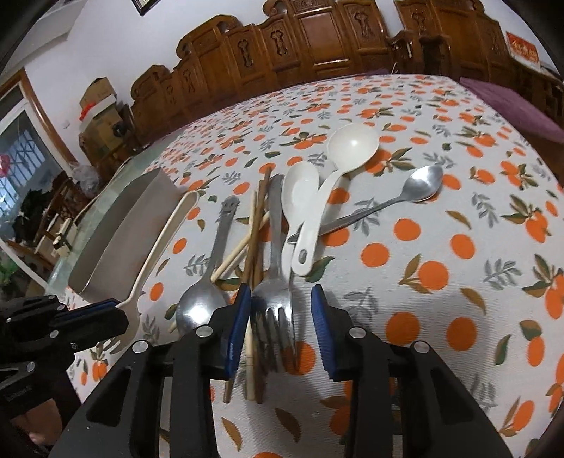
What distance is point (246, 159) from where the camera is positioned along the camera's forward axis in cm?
28.7

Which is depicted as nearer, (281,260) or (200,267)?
(281,260)

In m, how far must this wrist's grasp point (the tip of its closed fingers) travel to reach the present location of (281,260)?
0.032

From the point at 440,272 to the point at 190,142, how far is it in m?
0.580

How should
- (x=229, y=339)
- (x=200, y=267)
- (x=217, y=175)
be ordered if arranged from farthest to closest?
(x=217, y=175) > (x=200, y=267) > (x=229, y=339)

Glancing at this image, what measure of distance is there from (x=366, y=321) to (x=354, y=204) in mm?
97

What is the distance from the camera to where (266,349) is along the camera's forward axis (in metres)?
0.122

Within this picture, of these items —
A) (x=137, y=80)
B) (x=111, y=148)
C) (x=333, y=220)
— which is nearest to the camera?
(x=333, y=220)

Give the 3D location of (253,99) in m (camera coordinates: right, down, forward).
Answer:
(-0.085, -0.426, 0.570)

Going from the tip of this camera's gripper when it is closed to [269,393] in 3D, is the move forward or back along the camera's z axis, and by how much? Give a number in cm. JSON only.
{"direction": "back", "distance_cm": 2.6}

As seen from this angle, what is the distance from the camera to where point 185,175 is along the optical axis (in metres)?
0.346

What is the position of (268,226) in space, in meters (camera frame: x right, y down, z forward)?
(-0.010, -0.010, 0.187)

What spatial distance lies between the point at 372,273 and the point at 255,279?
82 mm

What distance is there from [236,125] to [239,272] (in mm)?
387

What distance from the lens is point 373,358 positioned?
0.061 m

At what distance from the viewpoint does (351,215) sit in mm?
164

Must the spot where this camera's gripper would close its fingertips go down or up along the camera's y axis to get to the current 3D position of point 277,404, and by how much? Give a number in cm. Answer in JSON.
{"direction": "down", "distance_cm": 5.9}

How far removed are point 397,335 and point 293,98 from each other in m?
0.507

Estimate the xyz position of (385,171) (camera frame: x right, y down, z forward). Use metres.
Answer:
(0.099, -0.062, 0.182)

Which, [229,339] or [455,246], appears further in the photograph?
[455,246]

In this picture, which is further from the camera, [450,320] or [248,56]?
[248,56]

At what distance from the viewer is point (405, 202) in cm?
15.3

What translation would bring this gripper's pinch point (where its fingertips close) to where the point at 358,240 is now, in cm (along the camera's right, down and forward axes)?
(5.4, -3.4, 1.9)

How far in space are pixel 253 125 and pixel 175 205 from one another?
22.8 centimetres

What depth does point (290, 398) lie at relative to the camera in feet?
0.322

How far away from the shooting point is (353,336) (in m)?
0.074

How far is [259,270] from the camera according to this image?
0.530 feet
